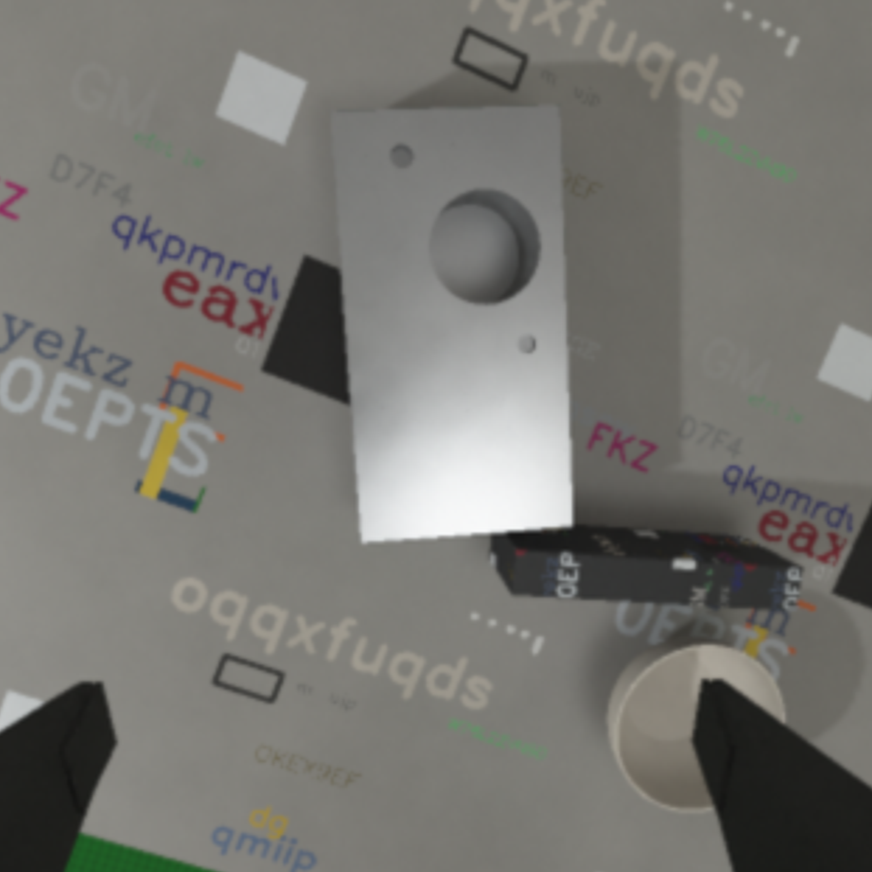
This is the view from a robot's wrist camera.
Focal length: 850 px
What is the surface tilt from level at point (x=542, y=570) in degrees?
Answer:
0°
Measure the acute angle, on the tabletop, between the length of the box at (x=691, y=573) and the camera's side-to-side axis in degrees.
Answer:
5°
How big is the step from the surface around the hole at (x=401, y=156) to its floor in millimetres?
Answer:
9 mm
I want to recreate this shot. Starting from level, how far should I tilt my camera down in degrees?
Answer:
81°
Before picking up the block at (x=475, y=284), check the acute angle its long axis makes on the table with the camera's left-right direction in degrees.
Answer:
87°
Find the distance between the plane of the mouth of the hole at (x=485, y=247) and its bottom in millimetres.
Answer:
45 mm
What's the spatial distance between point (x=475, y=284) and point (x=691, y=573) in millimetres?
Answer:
165 mm
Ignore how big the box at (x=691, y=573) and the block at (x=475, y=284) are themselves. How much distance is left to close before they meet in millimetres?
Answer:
5 mm
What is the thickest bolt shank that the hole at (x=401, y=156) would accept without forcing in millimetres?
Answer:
9 mm
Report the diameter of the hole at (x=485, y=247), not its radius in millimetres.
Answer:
47 mm
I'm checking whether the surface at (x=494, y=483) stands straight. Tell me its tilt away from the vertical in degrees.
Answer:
90°
